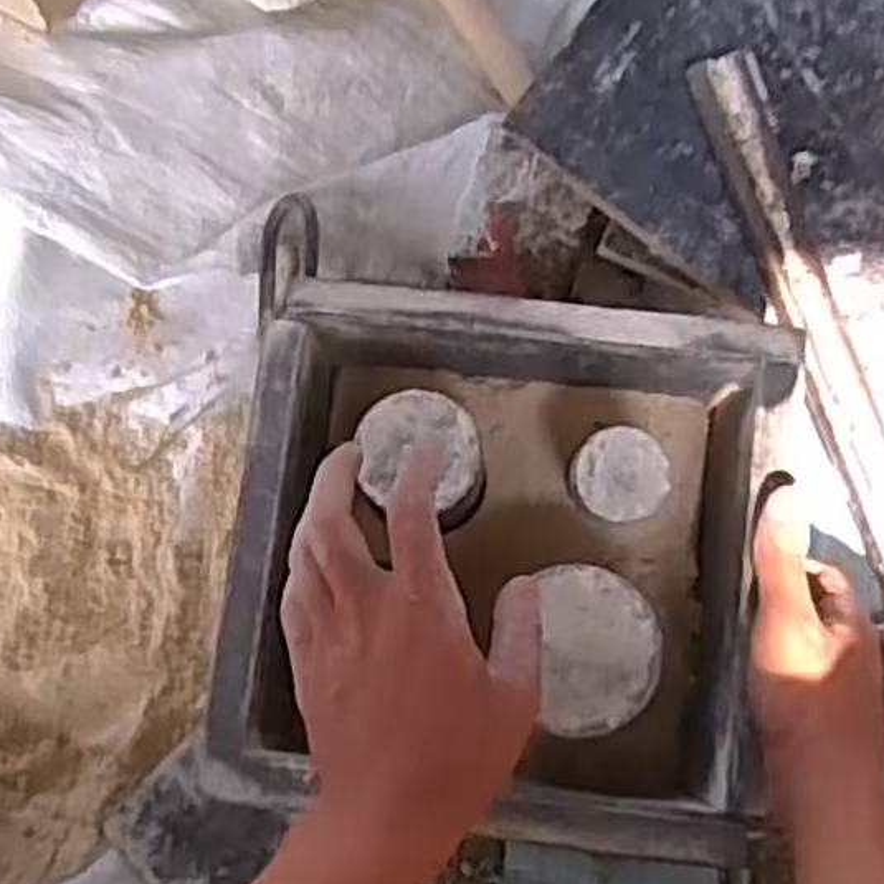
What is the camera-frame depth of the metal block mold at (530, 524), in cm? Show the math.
Opposite edges: (303, 194), (236, 795)
Real size across the line of sight ≈ 29.2 cm
Size in the image = sqrt((303 - 236)^2 + (795 - 194)^2) = 605 px
Focal length ≈ 1150 px
Depth = focal length * real size / size in the image = 1150 * 29.2 / 605 = 55.5 cm
